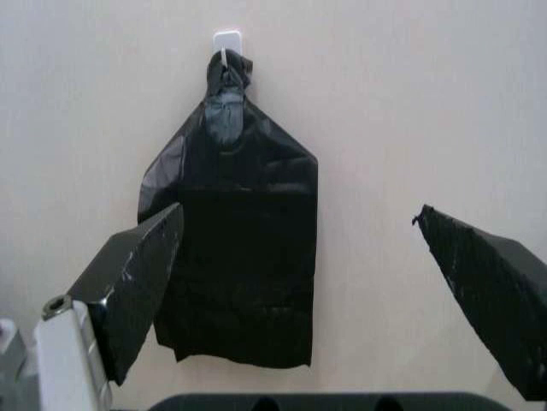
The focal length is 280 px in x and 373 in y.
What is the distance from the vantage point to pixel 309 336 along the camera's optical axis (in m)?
0.480

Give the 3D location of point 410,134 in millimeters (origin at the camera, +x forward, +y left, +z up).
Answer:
(457, -231, 89)

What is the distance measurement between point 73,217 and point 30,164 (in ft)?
0.370

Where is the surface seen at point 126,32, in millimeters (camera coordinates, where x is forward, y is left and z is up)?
(484, 253, 229)

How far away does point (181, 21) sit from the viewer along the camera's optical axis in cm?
47.0

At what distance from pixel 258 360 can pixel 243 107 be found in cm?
33.4

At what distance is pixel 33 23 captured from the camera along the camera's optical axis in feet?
1.638

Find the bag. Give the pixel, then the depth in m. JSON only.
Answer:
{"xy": [234, 248], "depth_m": 0.477}

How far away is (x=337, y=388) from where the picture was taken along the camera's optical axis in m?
0.545

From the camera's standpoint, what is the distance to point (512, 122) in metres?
0.437

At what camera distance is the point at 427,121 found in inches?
17.76

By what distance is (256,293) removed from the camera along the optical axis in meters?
0.487

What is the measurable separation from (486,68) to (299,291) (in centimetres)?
39.6

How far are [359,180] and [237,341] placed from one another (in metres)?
0.306

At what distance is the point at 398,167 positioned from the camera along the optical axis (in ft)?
1.534
